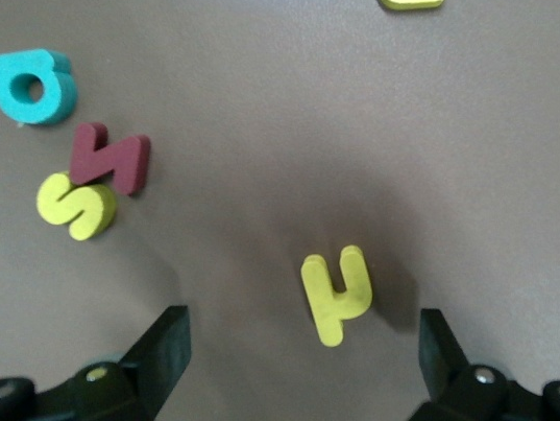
[request] how far is the dark red letter off the gripper centerline, left or right? (in inches)
[reply] 2.7 to the left
[request] Checking: how far is the dark red letter from my camera right now? (in inches) Number only.
[reply] 5.5
[request] From the gripper's perspective, how far above or below its aim is the dark red letter? (in inches)
[reply] 2.6 up
